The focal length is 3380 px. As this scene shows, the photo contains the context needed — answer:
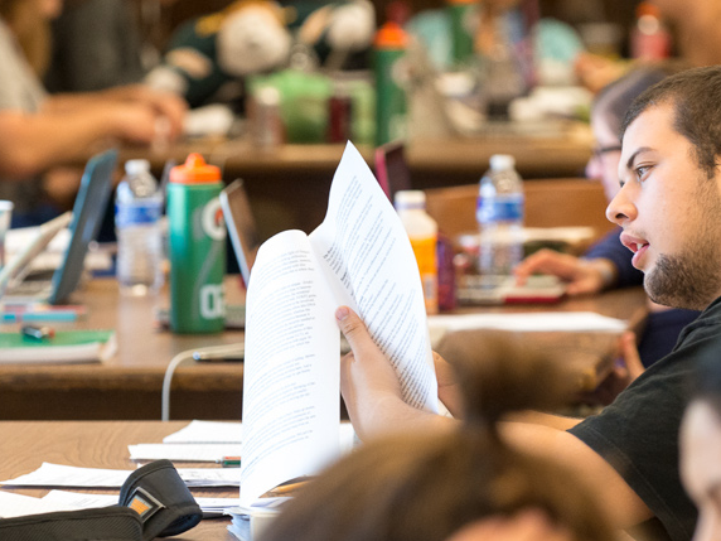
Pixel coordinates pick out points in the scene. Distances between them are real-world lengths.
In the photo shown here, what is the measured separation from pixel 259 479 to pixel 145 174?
321cm

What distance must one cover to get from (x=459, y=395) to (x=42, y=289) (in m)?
4.51

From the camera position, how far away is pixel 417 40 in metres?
10.0

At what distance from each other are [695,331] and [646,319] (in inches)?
101

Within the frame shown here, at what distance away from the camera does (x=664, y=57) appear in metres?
11.5

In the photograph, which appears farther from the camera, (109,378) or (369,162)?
(369,162)

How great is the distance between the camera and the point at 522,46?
1100 centimetres

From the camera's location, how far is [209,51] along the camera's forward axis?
36.2 ft

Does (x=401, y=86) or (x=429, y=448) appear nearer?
(x=429, y=448)

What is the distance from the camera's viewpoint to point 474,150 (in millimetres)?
8968

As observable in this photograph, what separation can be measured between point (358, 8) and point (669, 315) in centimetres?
527

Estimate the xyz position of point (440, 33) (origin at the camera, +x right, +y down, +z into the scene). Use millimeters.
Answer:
(298, -882, 12602)

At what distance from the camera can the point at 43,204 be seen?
934 cm

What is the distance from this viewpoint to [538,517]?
1609 millimetres

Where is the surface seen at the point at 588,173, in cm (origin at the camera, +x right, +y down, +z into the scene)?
(52, -22, 774)

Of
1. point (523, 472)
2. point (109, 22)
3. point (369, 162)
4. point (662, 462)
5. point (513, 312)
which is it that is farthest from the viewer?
point (109, 22)

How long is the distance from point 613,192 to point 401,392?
2614 mm

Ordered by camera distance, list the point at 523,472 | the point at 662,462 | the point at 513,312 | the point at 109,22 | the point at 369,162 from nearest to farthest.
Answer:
the point at 523,472 → the point at 662,462 → the point at 513,312 → the point at 369,162 → the point at 109,22

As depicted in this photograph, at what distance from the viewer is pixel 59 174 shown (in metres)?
9.08

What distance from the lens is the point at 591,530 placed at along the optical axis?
1644 millimetres

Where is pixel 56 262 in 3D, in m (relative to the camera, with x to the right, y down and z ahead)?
(-0.60, -0.01, 6.63)

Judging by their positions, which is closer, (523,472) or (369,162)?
(523,472)

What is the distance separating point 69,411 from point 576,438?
69.9 inches
